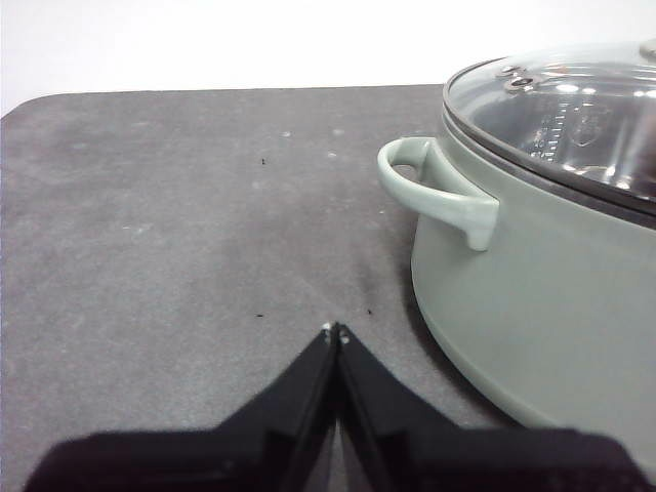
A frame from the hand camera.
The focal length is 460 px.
camera-to-point at <186, 256> distance (centimeters): 36.4
viewer distance to the point at <282, 229> (centimeters): 39.8
lens-to-point at <580, 333> distance (centimeters): 18.1
distant one of the point at <609, 344>, the point at <326, 186>: point at <326, 186>
the point at <487, 145> range from camera (centimeters): 19.6
the point at <487, 145> distance from the point at <282, 229> (centimeters): 23.1
the point at <390, 275> range from camera (centimeters): 34.8
